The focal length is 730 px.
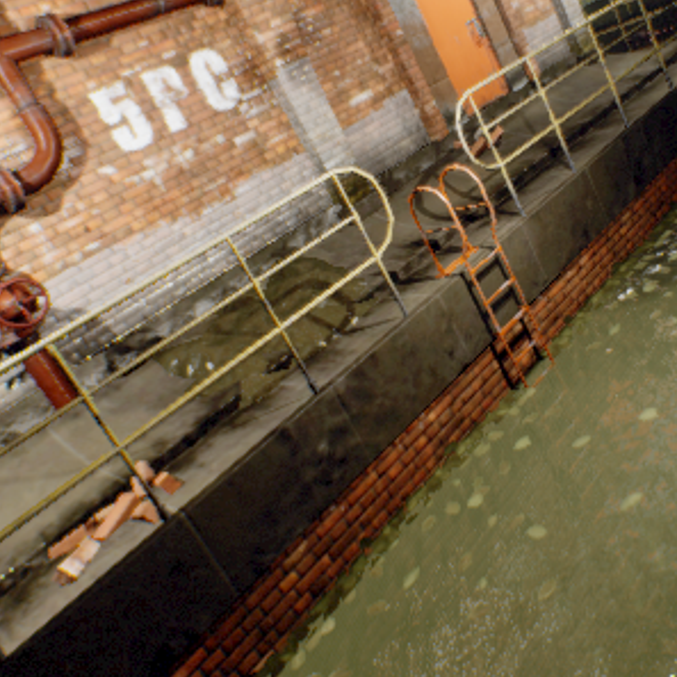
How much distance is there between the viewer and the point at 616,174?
24.6 ft

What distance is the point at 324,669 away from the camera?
5552 mm

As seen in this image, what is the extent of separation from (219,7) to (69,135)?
2072mm

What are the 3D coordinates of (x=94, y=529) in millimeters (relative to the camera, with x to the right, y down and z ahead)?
(-1487, 1164, 5294)

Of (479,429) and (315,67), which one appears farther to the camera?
(315,67)

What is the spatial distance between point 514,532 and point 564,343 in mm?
1762

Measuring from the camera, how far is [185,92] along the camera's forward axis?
23.9 feet

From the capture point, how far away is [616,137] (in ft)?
25.0

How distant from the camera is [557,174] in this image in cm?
749

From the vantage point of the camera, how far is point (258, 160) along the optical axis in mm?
7732

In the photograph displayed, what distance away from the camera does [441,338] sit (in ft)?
19.9

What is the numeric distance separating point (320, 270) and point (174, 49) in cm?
263

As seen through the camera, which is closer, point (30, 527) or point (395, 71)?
point (30, 527)

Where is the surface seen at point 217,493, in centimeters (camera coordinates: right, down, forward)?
(-70, 93, 503)

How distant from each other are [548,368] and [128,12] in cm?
506

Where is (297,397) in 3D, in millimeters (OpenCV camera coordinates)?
(-252, 392, 5619)

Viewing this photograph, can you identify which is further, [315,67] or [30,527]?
[315,67]

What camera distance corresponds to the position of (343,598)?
5.40 metres

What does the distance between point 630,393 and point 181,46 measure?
587 centimetres

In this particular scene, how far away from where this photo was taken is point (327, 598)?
550cm

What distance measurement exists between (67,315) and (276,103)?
298cm

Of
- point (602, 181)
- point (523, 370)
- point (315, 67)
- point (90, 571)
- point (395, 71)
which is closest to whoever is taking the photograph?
point (90, 571)

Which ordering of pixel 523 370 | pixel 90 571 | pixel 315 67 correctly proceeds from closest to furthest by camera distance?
pixel 90 571, pixel 523 370, pixel 315 67
